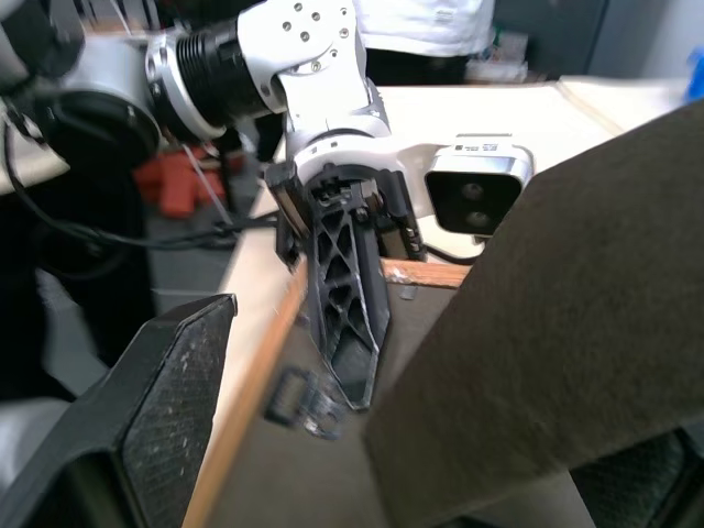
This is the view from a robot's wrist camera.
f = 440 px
depth at point 121,127 - 24.7 centimetres.
point 288,202 depth estimate - 16.2 centimetres.
camera range to point 121,48 - 25.0 centimetres.
camera depth of point 447,431 - 8.5 centimetres.
farther-by point 453,156 vs point 158,508 - 11.9 centimetres.
point 475,474 camera depth - 7.9 centimetres.
point 447,431 distance from point 121,48 - 27.4 centimetres.
d(point 158,508, point 121,127) - 24.0 centimetres.
